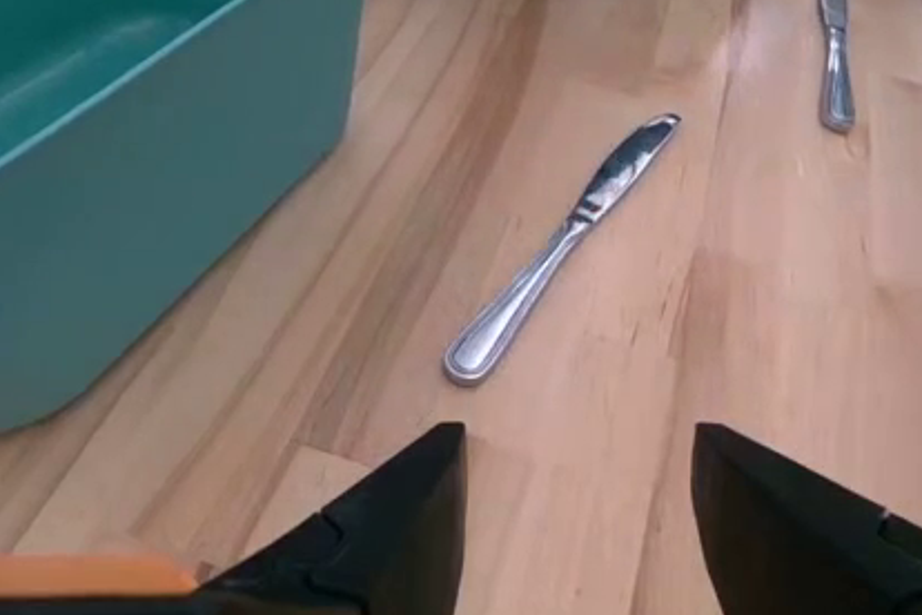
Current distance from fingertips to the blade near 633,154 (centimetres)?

I'd put it at 30.1 centimetres.

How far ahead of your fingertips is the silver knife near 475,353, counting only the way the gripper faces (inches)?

7.1 inches from the fingertips.

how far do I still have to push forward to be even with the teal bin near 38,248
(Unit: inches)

About 4.0 inches along the axis.

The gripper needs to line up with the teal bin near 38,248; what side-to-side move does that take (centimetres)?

It's 14.5 centimetres to the left.

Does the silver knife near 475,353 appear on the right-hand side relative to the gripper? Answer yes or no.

No

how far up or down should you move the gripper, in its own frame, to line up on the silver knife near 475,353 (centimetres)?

Move the gripper 5.2 centimetres down.

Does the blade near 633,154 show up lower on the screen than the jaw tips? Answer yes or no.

No.

